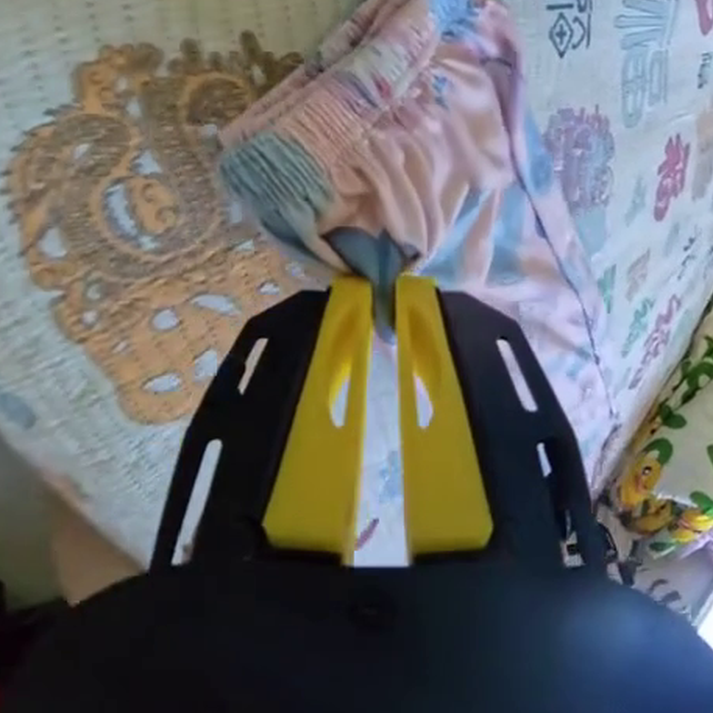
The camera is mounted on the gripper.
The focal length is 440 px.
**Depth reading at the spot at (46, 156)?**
11.2 centimeters

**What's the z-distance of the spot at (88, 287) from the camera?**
14.6 centimeters

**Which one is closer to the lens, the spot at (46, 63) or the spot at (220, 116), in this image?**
the spot at (46, 63)

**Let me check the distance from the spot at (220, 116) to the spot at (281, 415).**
11.9 centimeters

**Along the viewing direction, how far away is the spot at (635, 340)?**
53.9 centimeters

